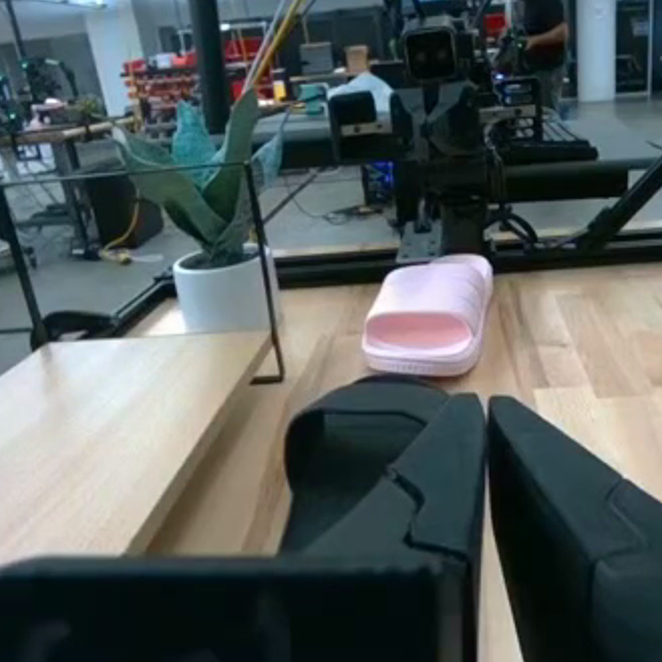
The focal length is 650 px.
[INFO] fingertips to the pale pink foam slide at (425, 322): 43.9 cm
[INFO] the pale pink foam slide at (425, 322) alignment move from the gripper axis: left by 1.1 cm, down by 14.4 cm
